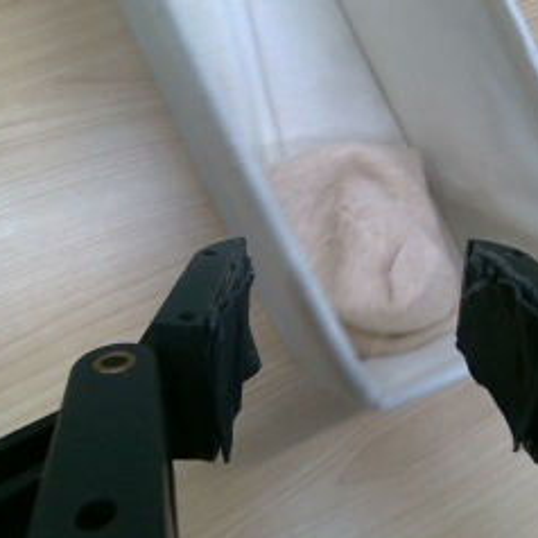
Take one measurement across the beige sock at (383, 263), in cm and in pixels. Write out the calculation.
Physical size: about 8.9 cm
Endpoints: (334, 145), (417, 343)
Apparent size = sqrt((417 - 334)^2 + (343 - 145)^2) = 215 px
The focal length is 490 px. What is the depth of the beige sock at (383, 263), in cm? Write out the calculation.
Depth = focal length * physical size / apparent size = 490 * 8.9 / 215 = 20.3 cm
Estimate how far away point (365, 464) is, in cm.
23.9
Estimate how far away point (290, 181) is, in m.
0.199
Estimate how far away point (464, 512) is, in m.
0.249
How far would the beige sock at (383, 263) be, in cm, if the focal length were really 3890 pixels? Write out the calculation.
Depth = focal length * physical size / apparent size = 3890 * 8.9 / 215 = 161.0 cm
